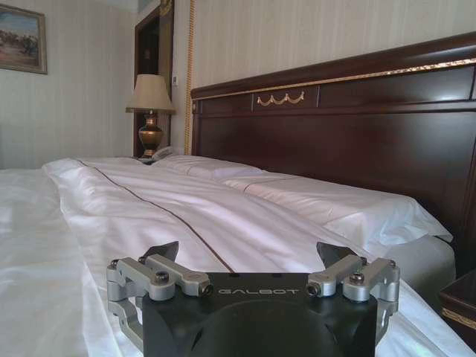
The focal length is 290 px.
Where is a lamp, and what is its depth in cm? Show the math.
Pixel: (149, 100)
Opposite edges: (138, 75), (160, 141)
Size in pixels = √((160 - 138)² + (141 - 75)²) = 70 px
Real size ≈ 57.5 cm
Distance = focal length · real size / size in pixels = 290 · 57.5 / 70 = 238.2 cm
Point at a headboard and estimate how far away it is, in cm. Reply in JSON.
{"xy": [382, 120], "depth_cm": 107.6}
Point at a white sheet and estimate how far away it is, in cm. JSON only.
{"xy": [255, 236], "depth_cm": 51.3}
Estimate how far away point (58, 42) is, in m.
3.088
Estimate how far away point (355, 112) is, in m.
1.161
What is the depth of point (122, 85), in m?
3.530
